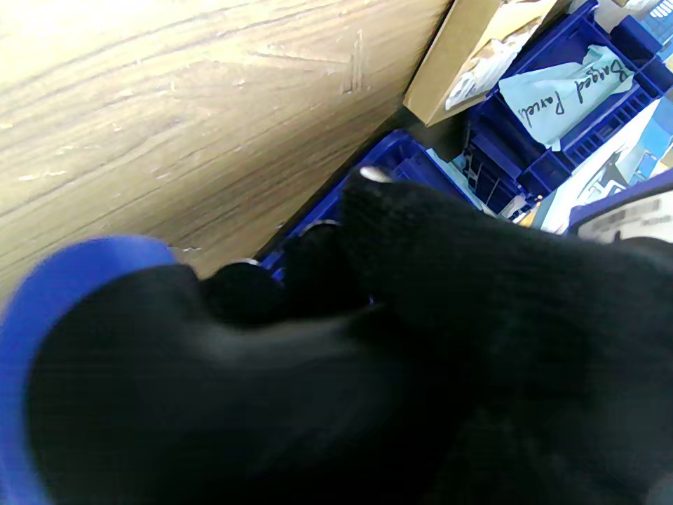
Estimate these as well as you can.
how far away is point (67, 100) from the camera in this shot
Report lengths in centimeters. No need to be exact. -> 15 cm from the camera.
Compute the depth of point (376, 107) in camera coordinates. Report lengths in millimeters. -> Around 298 mm.
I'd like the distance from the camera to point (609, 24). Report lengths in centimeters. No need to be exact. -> It's about 40 cm away.
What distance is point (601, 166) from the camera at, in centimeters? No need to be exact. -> Maybe 69 cm.
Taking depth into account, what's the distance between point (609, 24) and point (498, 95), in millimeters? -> About 161 mm, straight-line.
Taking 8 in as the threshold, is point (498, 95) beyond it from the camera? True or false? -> true
